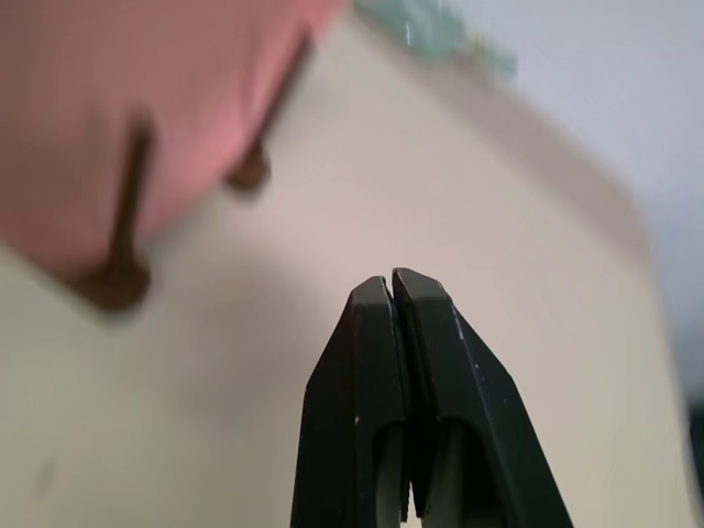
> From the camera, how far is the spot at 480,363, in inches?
2.6 inches
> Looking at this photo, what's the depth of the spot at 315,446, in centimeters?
5.8 centimeters
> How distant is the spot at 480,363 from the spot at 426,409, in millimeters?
13 millimeters
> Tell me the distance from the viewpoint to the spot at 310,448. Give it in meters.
0.058 meters
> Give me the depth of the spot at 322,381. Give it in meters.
0.067 meters
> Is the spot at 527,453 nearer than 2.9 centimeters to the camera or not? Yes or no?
no
